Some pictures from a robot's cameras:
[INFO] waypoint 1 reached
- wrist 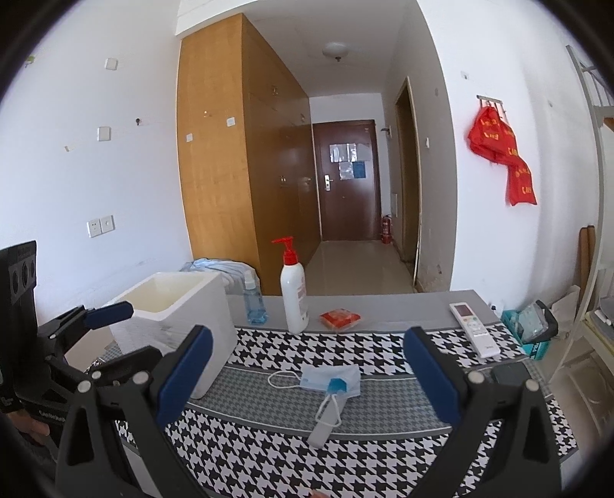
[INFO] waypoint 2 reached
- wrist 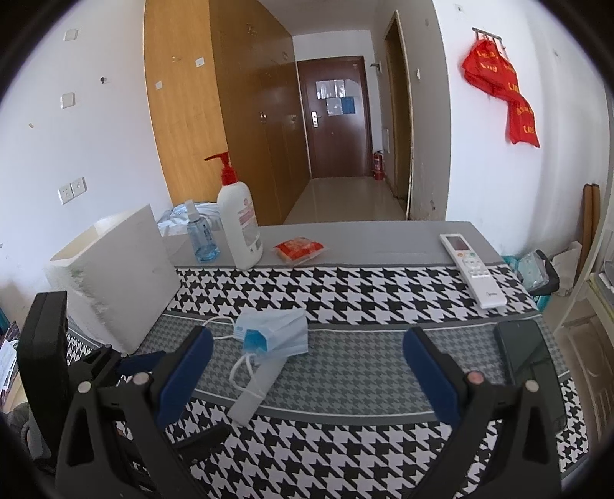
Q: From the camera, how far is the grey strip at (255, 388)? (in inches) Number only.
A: 8.1
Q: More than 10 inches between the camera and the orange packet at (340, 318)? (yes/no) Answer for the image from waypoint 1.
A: yes
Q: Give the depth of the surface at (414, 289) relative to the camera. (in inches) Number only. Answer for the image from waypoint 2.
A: 12.0
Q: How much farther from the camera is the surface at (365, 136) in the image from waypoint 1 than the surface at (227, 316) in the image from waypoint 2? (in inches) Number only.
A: 120.1
